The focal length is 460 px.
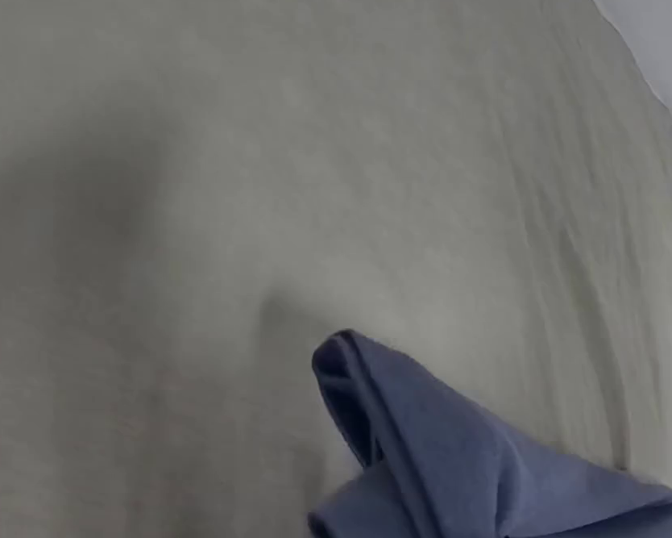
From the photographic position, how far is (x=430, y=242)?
0.214 metres

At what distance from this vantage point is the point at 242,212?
16.3 centimetres

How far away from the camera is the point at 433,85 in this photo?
26.2 cm

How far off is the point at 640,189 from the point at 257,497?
559 mm

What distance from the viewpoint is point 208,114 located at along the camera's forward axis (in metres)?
0.167

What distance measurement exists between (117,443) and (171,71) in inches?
5.07

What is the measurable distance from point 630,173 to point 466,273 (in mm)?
404

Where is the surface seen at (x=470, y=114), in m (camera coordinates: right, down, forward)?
(0.080, -0.100, 0.275)

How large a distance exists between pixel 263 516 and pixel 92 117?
14.1 centimetres

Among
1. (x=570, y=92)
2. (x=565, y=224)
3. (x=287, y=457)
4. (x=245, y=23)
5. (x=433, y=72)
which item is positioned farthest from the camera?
(x=570, y=92)

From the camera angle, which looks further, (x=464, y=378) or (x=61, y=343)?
(x=464, y=378)

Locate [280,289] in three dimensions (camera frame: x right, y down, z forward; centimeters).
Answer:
(-1.9, 0.7, 16.1)

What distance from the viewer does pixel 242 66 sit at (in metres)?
0.184

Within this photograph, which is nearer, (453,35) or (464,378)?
(464,378)

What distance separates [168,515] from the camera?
0.116 meters

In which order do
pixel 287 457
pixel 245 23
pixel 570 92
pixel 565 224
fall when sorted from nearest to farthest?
pixel 287 457 → pixel 245 23 → pixel 565 224 → pixel 570 92

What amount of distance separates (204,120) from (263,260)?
0.190ft

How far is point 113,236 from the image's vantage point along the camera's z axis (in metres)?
0.135

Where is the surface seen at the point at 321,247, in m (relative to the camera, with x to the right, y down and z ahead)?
(-0.006, -0.008, 0.177)

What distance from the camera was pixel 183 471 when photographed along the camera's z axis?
12.3 cm

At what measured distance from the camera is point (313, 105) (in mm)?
198

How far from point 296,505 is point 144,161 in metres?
0.123
